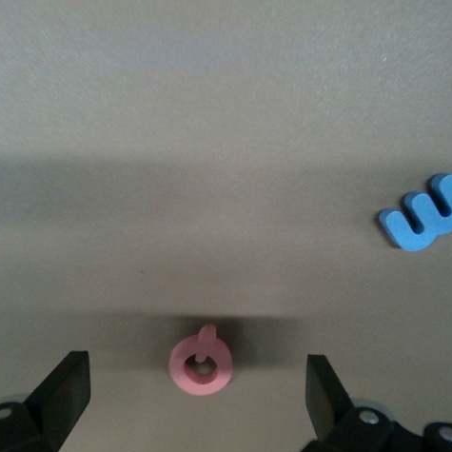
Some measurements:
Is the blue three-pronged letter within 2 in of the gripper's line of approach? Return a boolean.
False
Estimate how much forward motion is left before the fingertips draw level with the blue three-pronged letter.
0.3 in.
